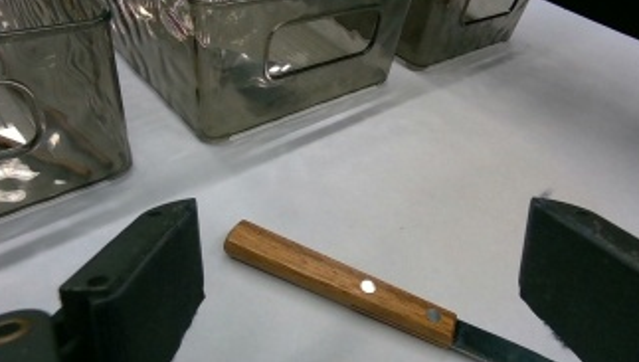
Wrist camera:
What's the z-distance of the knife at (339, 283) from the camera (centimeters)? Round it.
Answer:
17cm
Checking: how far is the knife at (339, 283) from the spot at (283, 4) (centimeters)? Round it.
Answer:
13cm
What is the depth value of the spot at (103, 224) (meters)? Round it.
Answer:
0.19m
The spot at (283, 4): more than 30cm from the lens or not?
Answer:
no
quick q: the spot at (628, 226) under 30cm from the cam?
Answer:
yes
